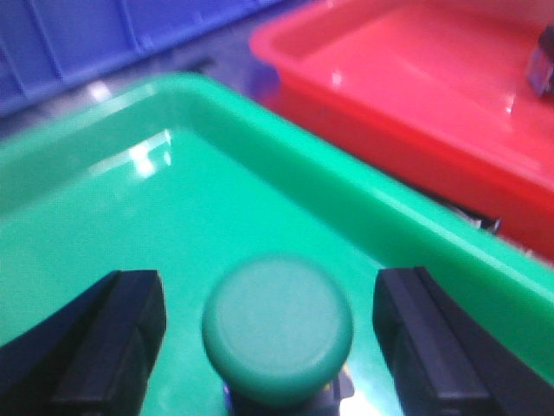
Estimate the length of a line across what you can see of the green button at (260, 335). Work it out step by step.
Actual size ≈ 3.9 cm
Edges: (202, 335), (352, 335)
Apparent size = 352 - 202 = 150 px
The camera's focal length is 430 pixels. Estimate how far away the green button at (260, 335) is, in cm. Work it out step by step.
Depth = focal length · actual size / apparent size = 430 · 3.9 / 150 = 11.2 cm
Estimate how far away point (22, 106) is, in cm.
33.5
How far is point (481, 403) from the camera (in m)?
0.070
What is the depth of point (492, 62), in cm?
34.6
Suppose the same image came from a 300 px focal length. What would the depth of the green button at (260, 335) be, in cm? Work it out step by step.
Depth = focal length · actual size / apparent size = 300 · 3.9 / 150 = 7.8 cm
